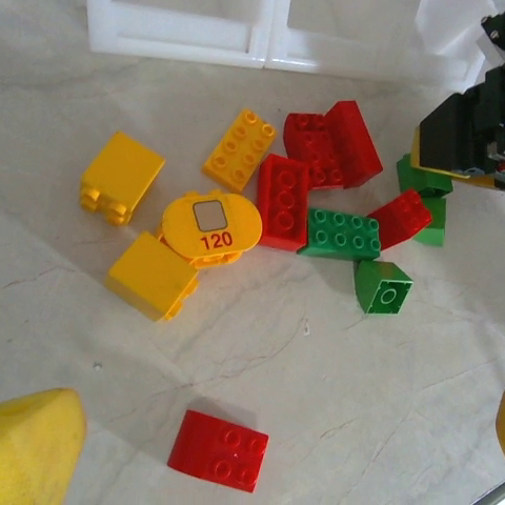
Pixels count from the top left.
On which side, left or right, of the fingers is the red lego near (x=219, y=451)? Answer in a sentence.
Compared with the jaws, the red lego near (x=219, y=451) is off to the left.
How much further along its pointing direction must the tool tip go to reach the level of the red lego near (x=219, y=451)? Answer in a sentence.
Along the tool axis, the red lego near (x=219, y=451) sits beyond the tool tip by 9.0 cm.
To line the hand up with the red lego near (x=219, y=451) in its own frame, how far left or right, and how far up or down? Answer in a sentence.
The in-plane displacement from the gripper axis to the red lego near (x=219, y=451) amounts to 3.8 cm left and 12.7 cm down.
